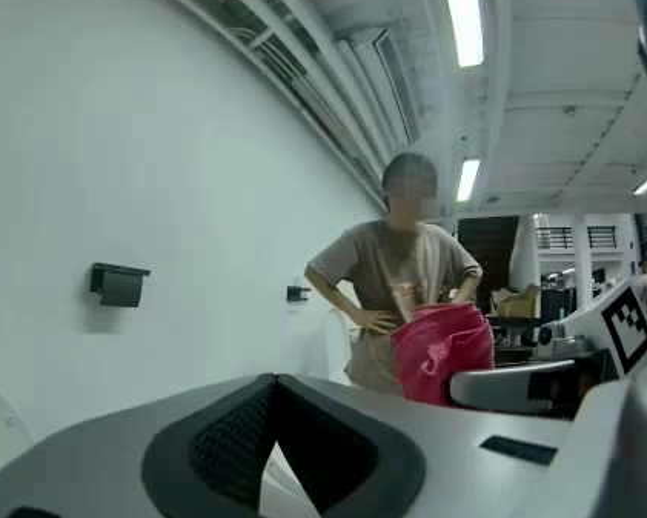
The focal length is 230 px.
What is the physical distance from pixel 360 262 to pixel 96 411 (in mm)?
1163

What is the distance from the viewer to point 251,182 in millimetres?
1253

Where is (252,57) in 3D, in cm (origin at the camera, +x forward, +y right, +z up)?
(118.0, -39.6, 131.4)

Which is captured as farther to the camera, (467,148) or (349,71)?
(467,148)

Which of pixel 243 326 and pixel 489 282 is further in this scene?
pixel 489 282

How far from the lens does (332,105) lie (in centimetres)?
168.9

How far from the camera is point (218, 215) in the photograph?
3.415 feet

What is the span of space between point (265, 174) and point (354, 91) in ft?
3.219

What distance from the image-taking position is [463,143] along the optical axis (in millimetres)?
2621

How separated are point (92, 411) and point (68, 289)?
0.441 m

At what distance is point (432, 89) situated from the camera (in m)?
1.906

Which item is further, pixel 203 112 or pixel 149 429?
pixel 203 112

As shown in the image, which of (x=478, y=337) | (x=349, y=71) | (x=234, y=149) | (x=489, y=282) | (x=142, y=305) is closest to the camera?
(x=478, y=337)

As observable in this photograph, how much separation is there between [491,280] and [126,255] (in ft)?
19.860

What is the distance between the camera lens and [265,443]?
8.6cm

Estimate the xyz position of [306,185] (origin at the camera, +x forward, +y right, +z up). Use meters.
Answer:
(1.816, -0.125, 0.592)

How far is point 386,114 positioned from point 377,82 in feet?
1.376

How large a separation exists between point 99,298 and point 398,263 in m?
1.118

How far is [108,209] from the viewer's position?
585 mm

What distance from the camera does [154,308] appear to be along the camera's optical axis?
729 millimetres

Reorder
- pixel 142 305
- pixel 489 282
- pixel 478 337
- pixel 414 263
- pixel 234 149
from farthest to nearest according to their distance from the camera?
pixel 489 282 → pixel 234 149 → pixel 414 263 → pixel 142 305 → pixel 478 337

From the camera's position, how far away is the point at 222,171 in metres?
1.066

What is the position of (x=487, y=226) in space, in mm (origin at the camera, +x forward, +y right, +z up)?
(4566, 3490, 674)
